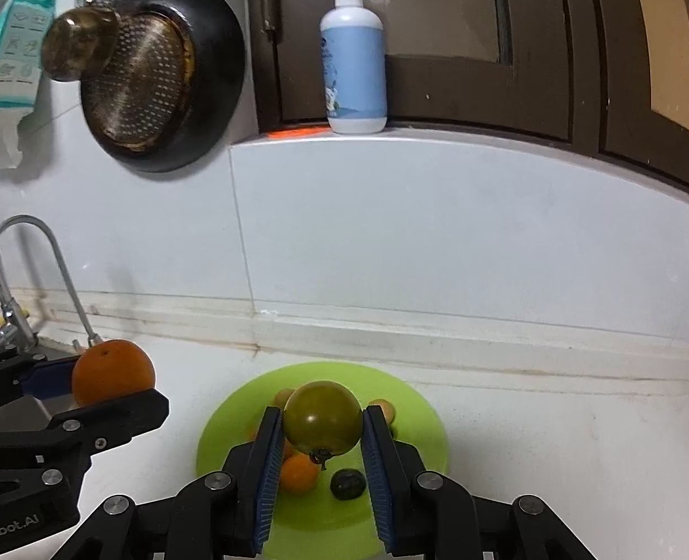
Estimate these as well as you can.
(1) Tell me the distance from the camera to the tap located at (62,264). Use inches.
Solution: Approx. 12.4 in
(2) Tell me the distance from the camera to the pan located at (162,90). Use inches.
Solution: Approx. 10.1 in
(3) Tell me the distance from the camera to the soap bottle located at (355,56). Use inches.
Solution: Approx. 10.5 in
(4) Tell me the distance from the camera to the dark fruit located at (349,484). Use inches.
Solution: Approx. 8.9 in
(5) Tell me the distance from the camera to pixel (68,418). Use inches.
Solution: Approx. 3.3 in
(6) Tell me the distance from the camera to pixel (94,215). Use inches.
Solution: Approx. 15.2 in
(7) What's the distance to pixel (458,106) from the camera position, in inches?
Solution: Approx. 12.8 in
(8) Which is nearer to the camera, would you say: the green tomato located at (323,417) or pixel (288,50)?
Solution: The green tomato located at (323,417)
